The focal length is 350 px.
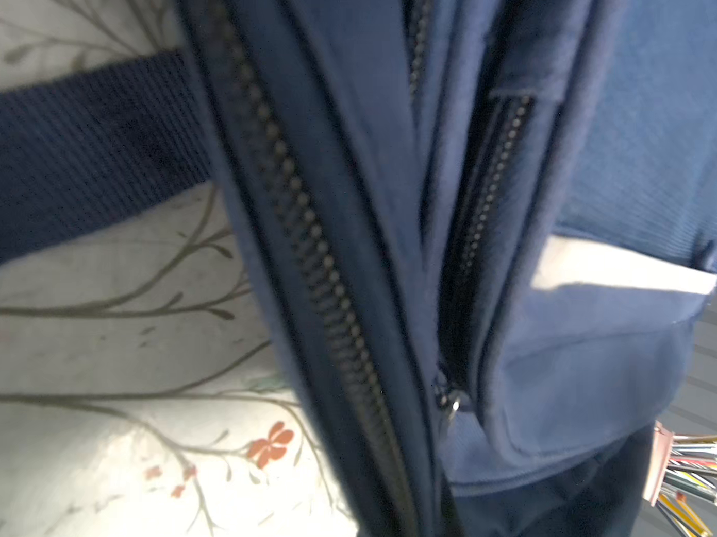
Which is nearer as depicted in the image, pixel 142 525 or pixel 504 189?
pixel 504 189

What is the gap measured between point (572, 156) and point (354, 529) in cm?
17.9

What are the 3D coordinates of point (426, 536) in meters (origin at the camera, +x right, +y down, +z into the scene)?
(0.013, 0.046, 0.063)

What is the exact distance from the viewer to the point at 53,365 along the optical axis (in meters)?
0.080

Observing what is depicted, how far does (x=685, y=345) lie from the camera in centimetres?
16.5

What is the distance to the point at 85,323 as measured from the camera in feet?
0.267

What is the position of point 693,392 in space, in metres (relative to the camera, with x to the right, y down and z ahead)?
(0.574, 0.200, 0.520)

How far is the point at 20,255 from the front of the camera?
7.3 cm

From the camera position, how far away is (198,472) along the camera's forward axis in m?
0.106

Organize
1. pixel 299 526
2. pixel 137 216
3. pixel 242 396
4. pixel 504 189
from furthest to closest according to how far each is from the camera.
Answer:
1. pixel 299 526
2. pixel 242 396
3. pixel 137 216
4. pixel 504 189

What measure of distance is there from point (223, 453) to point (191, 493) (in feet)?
0.038

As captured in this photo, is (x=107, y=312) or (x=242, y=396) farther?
(x=242, y=396)

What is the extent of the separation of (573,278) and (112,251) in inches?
4.22

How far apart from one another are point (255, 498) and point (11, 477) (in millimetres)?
64

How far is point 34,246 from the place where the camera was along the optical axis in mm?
73

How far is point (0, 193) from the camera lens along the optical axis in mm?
69

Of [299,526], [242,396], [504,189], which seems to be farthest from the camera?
[299,526]

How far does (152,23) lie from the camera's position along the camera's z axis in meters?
0.076

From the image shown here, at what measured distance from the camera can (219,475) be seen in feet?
0.366

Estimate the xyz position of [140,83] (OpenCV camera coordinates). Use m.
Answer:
(-0.042, -0.035, 0.076)

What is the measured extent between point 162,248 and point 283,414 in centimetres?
6.4

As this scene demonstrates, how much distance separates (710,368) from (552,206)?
75.2cm
